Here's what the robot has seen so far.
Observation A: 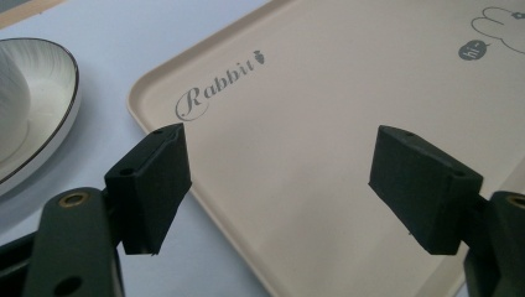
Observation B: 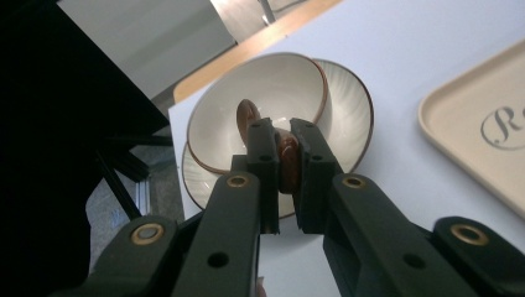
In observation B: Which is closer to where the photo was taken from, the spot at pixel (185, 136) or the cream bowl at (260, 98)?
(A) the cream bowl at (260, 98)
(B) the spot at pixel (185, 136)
(A)
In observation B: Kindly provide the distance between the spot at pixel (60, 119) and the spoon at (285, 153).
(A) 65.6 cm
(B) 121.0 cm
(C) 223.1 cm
(B)
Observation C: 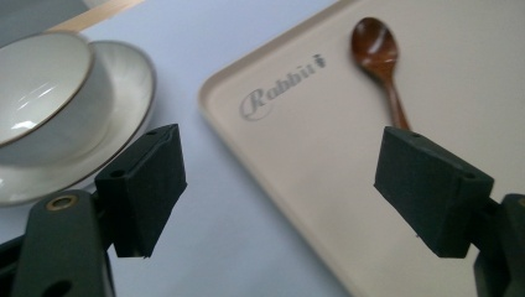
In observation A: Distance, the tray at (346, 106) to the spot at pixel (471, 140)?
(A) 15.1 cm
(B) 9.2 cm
(B)
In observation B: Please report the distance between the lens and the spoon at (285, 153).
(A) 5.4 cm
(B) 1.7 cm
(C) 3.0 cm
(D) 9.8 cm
(D)
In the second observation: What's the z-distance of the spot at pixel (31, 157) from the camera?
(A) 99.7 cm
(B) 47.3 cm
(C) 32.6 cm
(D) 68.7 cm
(A)
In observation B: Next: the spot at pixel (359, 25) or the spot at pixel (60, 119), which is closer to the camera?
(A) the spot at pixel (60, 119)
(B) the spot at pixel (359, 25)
(B)
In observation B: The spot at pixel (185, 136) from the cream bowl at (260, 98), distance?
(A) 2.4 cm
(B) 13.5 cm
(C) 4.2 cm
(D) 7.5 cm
(B)
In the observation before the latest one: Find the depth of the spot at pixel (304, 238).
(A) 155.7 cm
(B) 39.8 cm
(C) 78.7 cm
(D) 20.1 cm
(D)
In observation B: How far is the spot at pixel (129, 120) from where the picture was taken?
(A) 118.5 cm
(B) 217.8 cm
(A)
